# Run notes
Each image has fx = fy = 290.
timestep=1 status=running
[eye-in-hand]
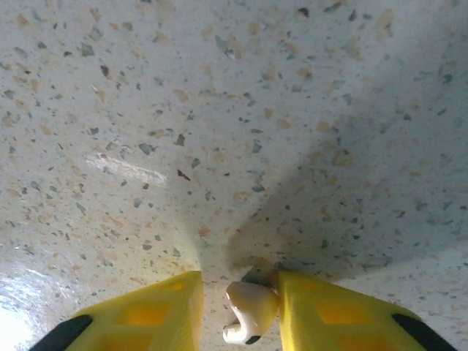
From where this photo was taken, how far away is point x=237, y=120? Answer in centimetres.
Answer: Approximately 7.0 cm.
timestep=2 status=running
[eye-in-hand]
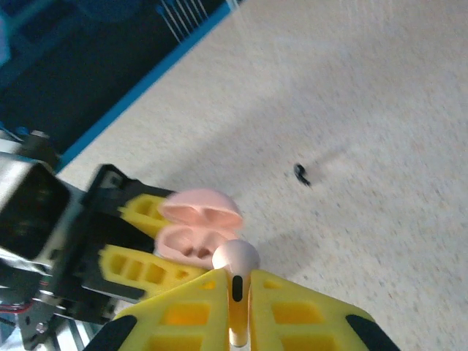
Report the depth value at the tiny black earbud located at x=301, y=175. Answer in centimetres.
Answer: 36.6 cm from the camera.
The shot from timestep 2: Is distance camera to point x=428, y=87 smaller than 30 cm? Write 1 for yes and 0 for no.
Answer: 0
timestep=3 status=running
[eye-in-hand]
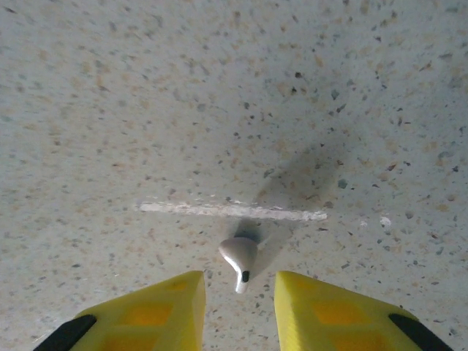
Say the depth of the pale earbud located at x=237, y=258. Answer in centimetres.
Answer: 12.0 cm, roughly.
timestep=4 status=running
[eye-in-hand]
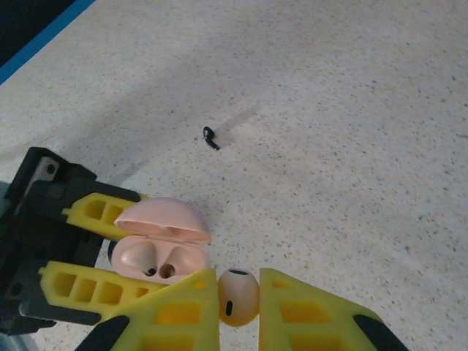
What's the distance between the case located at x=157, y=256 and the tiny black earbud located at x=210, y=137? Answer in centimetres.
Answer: About 22.7 cm apart.
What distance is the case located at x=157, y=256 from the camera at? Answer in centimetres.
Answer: Roughly 14.0 cm from the viewpoint.
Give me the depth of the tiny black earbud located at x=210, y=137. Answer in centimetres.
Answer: 34.9 cm.
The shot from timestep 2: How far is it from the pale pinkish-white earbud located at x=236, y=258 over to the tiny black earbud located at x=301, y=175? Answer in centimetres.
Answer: It's about 29.2 cm.
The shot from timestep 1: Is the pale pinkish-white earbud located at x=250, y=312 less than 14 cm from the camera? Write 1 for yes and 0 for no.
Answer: 1
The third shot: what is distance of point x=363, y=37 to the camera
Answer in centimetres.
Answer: Roughly 9.1 cm.
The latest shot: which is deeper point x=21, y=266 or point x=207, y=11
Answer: Probably point x=207, y=11.
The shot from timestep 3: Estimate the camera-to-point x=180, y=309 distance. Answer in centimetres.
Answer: Roughly 6.6 cm from the viewpoint.
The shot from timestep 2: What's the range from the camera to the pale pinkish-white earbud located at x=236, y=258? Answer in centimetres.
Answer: I'd estimate 8.9 cm.
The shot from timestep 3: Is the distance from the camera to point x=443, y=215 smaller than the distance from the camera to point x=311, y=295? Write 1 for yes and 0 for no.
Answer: 0
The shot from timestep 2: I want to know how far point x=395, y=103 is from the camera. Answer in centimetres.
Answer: Around 37.5 cm.
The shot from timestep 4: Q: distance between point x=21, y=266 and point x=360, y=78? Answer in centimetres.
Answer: roughly 35.9 cm
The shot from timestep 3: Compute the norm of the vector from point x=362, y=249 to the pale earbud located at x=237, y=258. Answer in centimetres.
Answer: My estimate is 5.2 cm.
